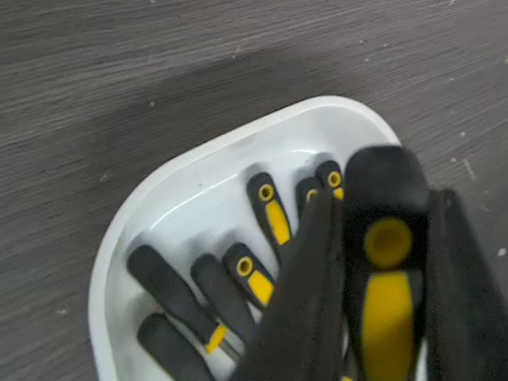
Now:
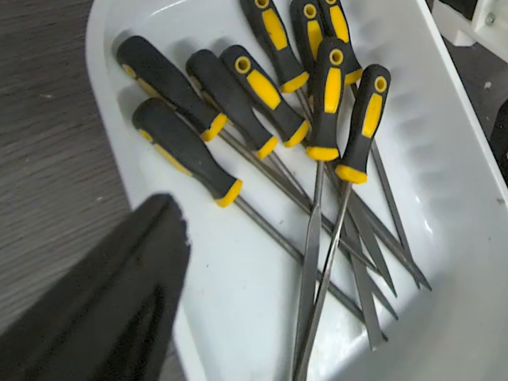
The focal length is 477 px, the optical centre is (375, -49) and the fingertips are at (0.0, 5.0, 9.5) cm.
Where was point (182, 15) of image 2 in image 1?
[192, 212]
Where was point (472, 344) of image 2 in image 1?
out of view
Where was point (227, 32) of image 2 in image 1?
[235, 223]
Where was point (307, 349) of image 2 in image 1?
out of view
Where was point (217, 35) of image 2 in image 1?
[226, 227]
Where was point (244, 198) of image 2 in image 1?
out of view
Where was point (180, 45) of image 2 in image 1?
[190, 243]
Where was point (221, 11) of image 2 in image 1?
[229, 202]
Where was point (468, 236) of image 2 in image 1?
out of view
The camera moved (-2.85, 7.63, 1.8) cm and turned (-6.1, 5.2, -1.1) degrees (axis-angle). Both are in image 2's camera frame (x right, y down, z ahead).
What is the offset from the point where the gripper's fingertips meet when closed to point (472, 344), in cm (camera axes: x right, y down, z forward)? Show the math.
Match in image 1: out of view, so can't triangulate
Estimated depth ≈ 24.4 cm
Right of the camera ≈ 4.9 cm
Down from the camera ≈ 18.9 cm
Offset = (right, down, depth) - fingertips = (4.9, 18.9, 24.4) - (0.0, 5.0, 9.5) = (4.9, 13.9, 14.9) cm
Would the fingertips close on that exact spot? no
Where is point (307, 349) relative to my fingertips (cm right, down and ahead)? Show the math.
Match in image 1: out of view, so can't triangulate
Estimated depth ≈ 22.8 cm
Right of the camera ≈ -3.3 cm
Down from the camera ≈ 17.9 cm
Offset = (right, down, depth) - fingertips = (-3.3, 17.9, 22.8) - (0.0, 5.0, 9.5) = (-3.3, 12.9, 13.3) cm
Would the fingertips close on that exact spot? no
